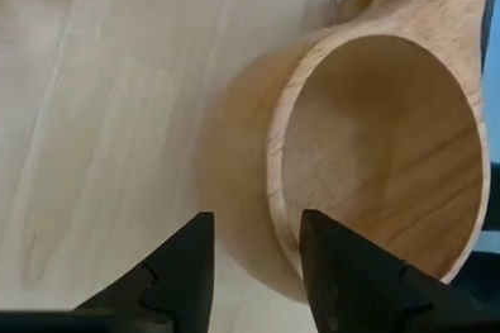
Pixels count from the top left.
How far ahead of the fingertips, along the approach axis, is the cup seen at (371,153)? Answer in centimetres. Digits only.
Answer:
6.0
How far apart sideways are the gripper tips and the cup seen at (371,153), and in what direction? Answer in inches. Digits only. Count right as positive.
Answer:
2.2
